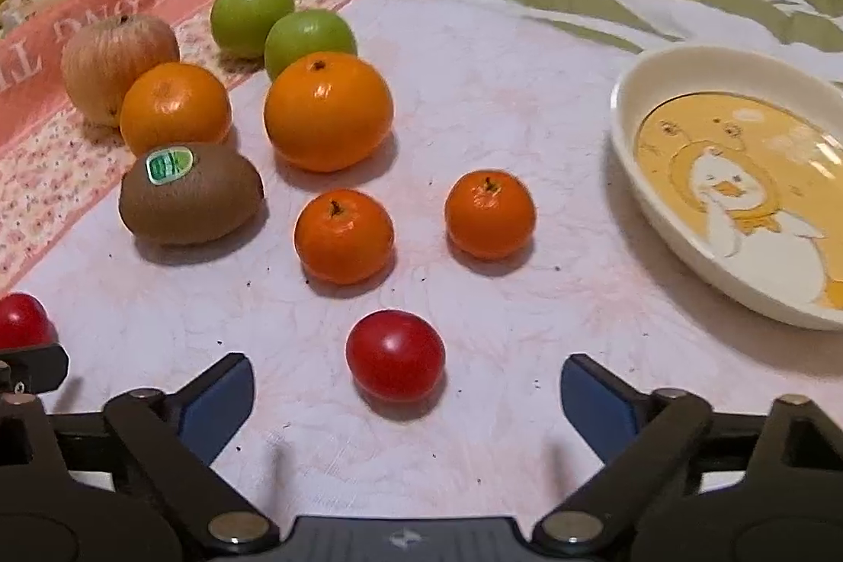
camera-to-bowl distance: 258 mm
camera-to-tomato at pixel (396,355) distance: 185 mm
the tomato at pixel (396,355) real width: 33 mm
